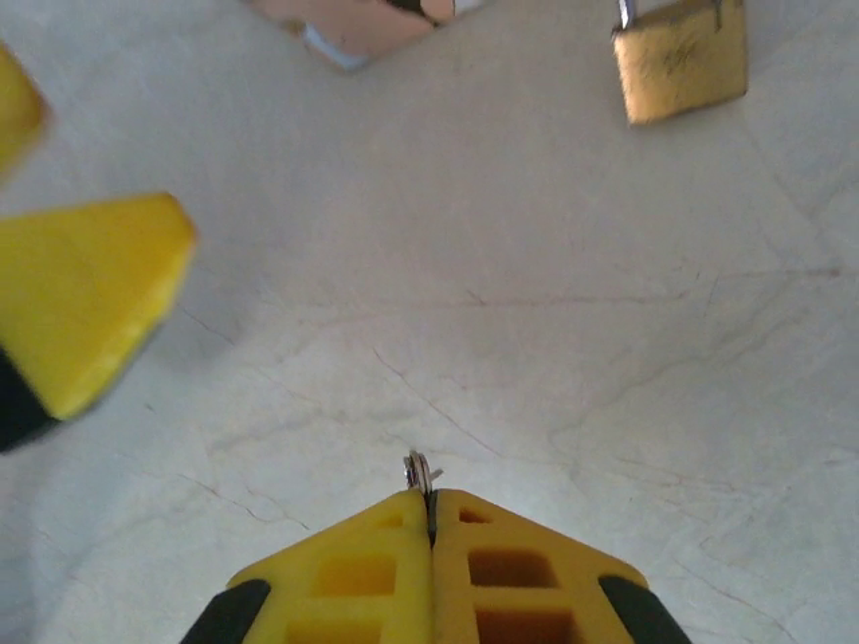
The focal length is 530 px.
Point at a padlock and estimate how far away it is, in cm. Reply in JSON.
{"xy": [681, 54], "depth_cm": 13.2}
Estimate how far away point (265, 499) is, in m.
0.220
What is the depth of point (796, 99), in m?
0.138
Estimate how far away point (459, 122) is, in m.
0.180
